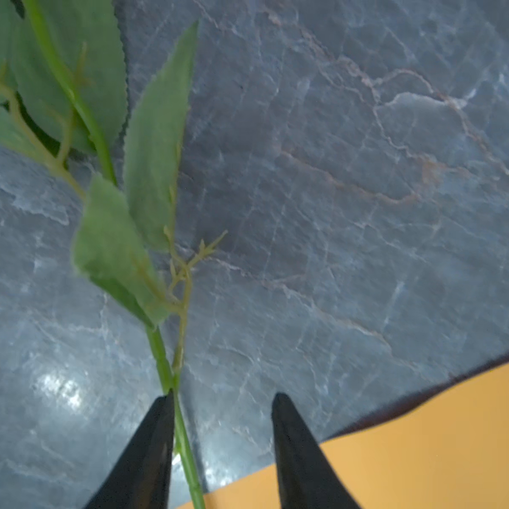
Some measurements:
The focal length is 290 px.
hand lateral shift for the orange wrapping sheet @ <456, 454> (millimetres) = 126 right
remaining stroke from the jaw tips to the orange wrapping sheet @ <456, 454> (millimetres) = 26
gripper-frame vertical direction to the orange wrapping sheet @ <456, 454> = down
